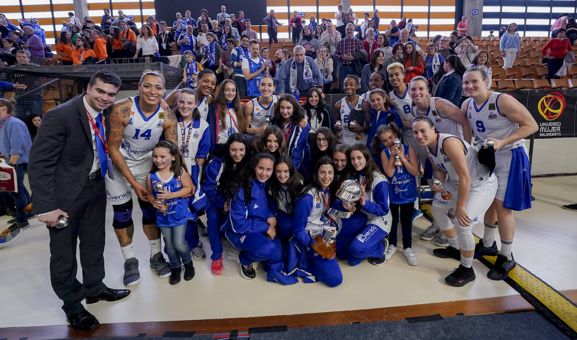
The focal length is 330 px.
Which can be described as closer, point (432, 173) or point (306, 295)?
point (306, 295)

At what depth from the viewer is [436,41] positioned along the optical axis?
9.14m

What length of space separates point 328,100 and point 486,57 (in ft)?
8.55

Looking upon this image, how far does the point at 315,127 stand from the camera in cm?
413

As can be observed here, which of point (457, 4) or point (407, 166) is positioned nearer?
point (407, 166)

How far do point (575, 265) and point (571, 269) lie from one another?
12 cm

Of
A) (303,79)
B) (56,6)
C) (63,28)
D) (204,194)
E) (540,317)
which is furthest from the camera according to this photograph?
(56,6)

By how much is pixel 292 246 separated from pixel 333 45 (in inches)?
252

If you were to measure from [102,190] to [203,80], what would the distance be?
1619mm

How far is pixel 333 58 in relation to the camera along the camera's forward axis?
714cm

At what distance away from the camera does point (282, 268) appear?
3.10 m

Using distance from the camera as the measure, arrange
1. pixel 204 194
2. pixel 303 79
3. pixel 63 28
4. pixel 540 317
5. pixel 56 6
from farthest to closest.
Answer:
pixel 56 6
pixel 63 28
pixel 303 79
pixel 204 194
pixel 540 317

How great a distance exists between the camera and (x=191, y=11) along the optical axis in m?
16.1

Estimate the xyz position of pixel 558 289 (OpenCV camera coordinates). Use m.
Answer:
(2.25, 0.99, 2.72)

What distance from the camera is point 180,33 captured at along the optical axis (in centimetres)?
1005

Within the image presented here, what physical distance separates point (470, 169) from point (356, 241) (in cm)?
121

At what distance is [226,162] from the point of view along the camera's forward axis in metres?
3.35

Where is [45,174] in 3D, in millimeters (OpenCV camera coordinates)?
(-1598, 29, 2150)

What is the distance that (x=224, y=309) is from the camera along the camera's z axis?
104 inches

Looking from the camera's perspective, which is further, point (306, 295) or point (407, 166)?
point (407, 166)

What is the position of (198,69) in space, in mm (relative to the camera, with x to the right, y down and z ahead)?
(-2015, -2230, 7266)

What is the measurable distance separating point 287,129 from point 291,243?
4.39 ft

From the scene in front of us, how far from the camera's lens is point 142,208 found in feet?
10.4
